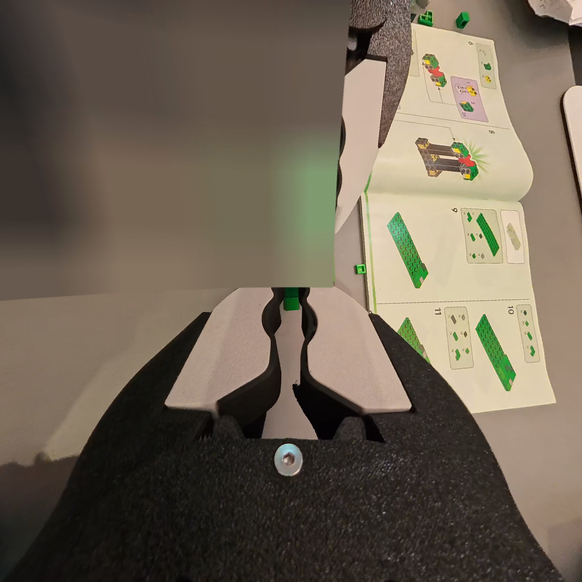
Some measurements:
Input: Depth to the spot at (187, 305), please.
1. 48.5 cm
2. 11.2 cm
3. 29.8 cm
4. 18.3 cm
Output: 4
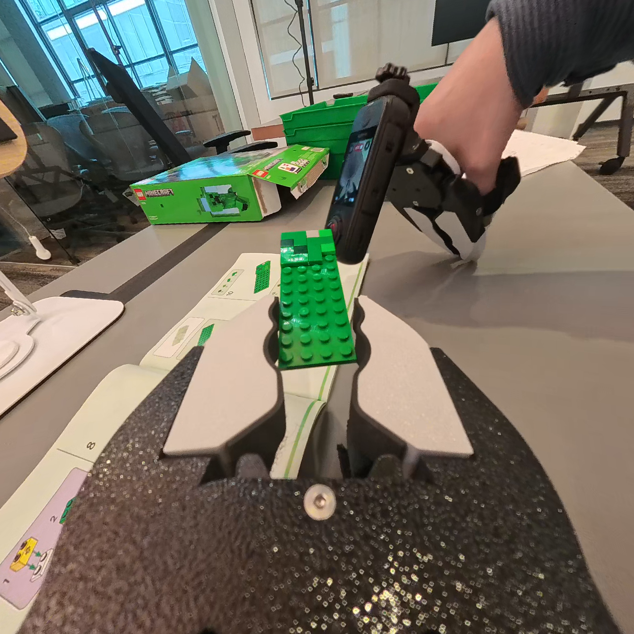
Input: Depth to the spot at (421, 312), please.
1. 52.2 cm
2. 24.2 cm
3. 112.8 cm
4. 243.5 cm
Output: 2
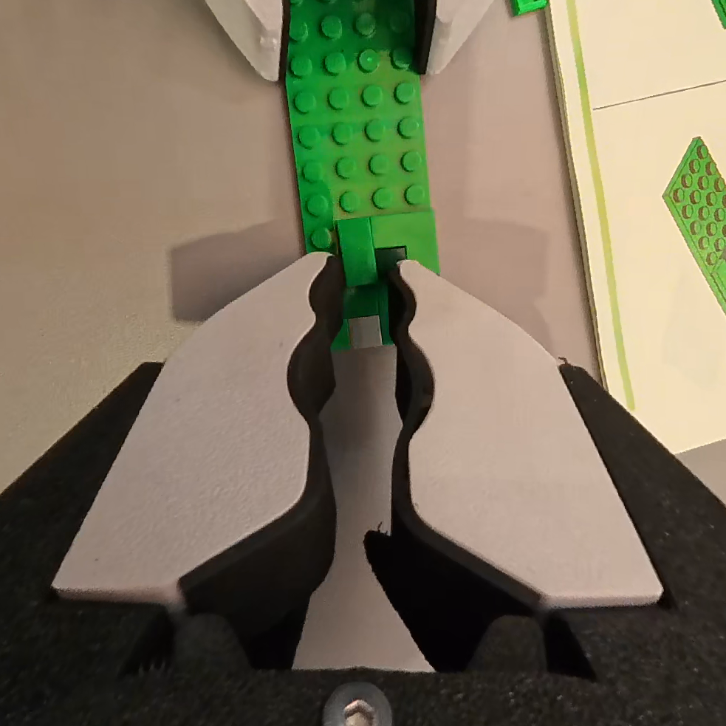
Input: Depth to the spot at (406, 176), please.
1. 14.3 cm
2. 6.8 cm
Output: 1
